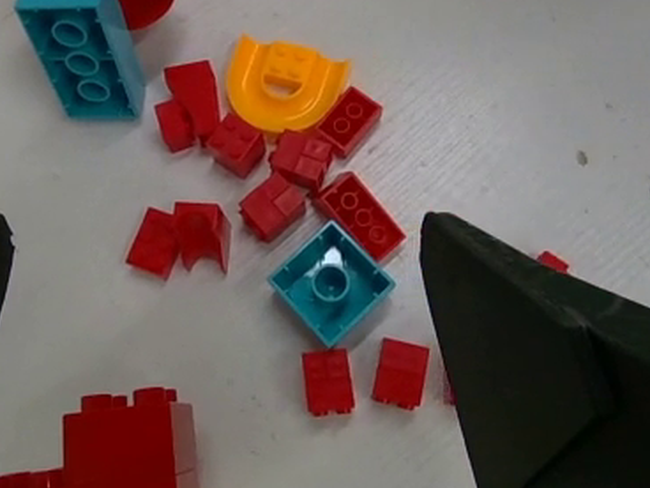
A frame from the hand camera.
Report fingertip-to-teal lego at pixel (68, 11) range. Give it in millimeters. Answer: 132 mm
